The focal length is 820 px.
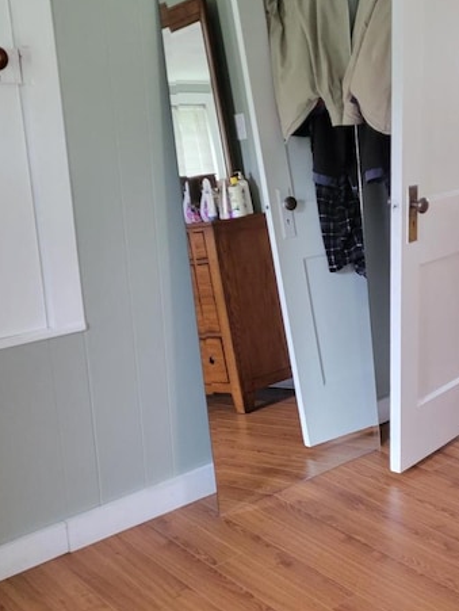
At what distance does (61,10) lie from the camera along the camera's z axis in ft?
6.94

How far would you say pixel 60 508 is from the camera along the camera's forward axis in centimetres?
236

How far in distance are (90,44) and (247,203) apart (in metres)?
0.64

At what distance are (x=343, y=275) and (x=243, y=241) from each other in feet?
1.54

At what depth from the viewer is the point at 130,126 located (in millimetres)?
2285

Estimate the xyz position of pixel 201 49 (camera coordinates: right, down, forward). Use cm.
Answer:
(-8, -73, 237)

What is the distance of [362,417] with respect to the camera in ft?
9.62

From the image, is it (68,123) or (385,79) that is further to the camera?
(385,79)

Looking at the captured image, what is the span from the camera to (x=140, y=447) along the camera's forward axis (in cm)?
249

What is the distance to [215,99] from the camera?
2.40 metres

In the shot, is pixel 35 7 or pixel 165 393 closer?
pixel 35 7

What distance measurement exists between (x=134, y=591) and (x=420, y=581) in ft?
2.49

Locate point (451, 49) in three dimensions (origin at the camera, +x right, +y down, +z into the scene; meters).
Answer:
(0.70, -0.80, 2.56)

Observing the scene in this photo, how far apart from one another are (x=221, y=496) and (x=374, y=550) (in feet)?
1.72

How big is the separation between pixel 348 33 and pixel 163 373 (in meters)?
1.25

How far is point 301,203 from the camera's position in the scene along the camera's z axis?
266 cm

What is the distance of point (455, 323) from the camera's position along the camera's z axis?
283 cm

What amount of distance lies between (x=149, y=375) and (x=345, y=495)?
0.75 m

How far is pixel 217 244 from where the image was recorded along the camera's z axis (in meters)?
2.47

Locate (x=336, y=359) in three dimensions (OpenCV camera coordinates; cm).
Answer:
(37, 19, 284)
